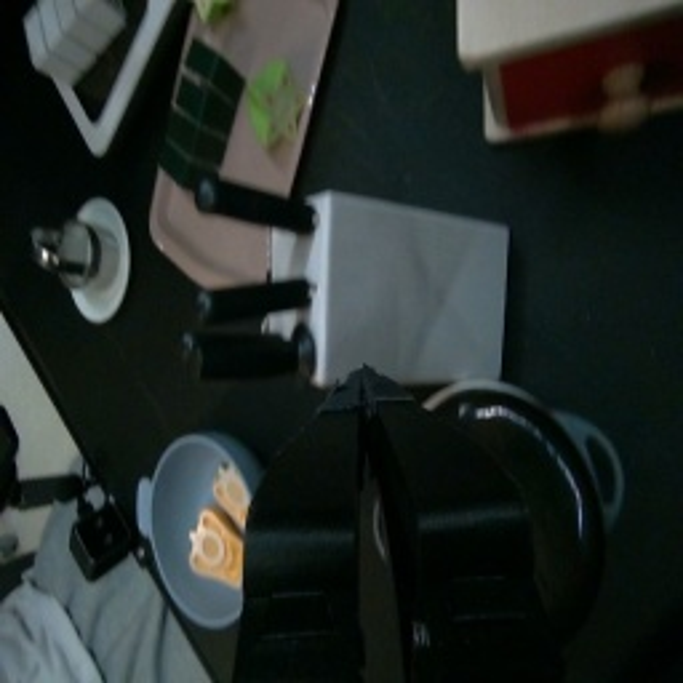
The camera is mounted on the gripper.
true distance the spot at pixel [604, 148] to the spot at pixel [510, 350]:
115 millimetres
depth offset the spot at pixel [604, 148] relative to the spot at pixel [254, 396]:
-131 millimetres
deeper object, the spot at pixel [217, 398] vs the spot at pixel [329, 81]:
the spot at pixel [217, 398]
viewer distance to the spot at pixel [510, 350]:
294 millimetres
